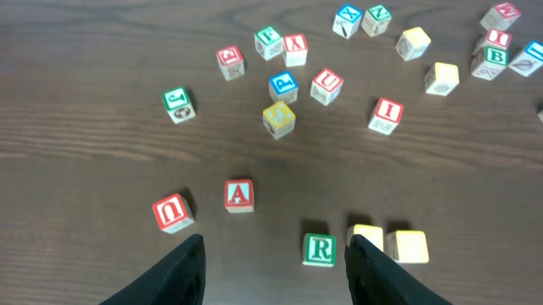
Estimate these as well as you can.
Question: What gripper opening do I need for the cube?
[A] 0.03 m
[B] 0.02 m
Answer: A

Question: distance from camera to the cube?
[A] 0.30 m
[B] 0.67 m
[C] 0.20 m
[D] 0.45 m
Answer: A

